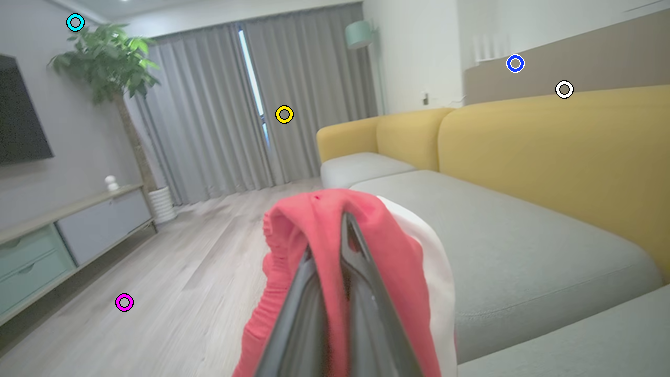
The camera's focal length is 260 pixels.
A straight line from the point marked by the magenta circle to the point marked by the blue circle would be 2.4m long.
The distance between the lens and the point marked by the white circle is 1.0m.
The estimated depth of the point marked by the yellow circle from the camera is 3.3m.
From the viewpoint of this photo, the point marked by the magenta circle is 1.4m away.
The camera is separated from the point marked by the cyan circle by 2.2m.
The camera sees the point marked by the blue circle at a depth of 1.2m.
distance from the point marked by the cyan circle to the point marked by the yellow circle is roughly 2.2m
